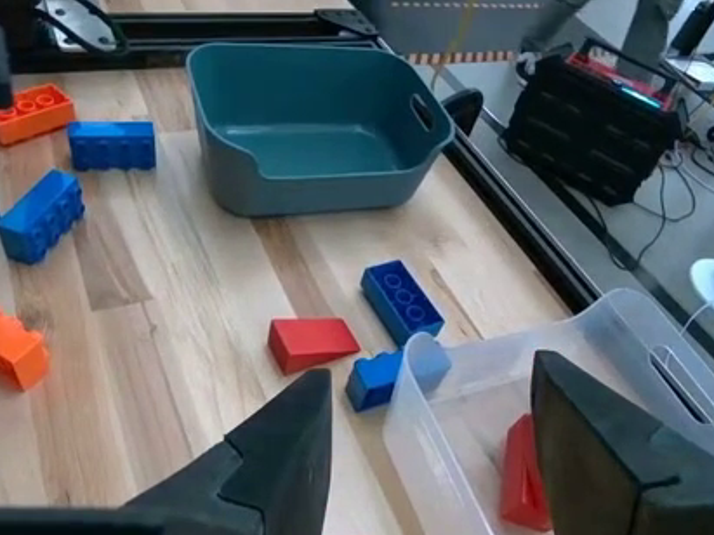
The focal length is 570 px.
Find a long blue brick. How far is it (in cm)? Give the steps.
Location: (110, 145)
Edges: (70, 145), (153, 145)
Apparent span = 153 - 70 = 83 px
Actual span: about 6.2 cm
Depth = focal length * actual span / apparent span = 570 * 6.2 / 83 = 42.6 cm
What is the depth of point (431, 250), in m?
0.49
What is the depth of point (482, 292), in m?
0.47
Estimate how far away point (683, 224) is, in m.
2.20
